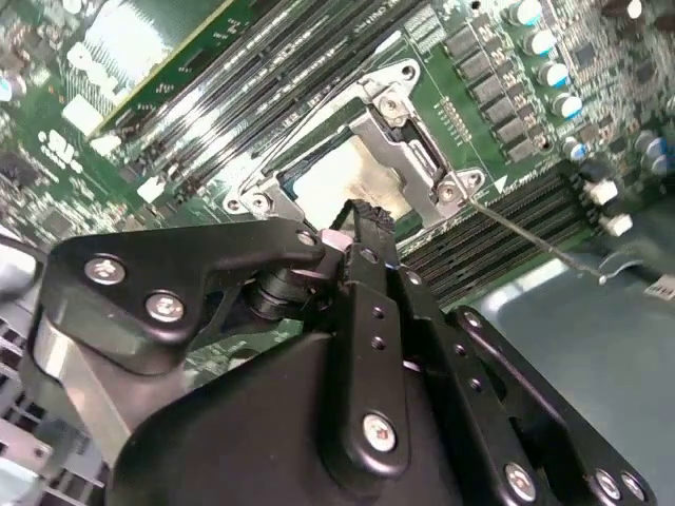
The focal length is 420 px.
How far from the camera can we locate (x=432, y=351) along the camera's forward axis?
9.3cm

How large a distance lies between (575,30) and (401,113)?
7.1cm

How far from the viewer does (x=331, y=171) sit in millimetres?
177

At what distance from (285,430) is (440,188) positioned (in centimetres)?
14.6

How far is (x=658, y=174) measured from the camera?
0.186 m

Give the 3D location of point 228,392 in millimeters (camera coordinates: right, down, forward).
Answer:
(-16, 22, 64)

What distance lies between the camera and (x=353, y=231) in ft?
0.468

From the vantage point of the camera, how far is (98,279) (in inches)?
2.62

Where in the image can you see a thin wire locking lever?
[527, 237]

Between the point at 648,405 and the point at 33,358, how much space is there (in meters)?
0.179

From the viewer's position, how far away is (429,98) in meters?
0.168

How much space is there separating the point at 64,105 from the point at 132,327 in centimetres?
14.9

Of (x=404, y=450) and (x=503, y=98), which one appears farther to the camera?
(x=503, y=98)

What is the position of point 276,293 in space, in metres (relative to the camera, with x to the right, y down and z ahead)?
(-0.015, 0.011, 0.107)

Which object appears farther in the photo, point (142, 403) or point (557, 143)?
point (557, 143)

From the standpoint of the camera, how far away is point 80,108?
6.65 inches

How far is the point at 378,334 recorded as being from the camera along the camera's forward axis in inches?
3.32

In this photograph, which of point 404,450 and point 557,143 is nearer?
point 404,450
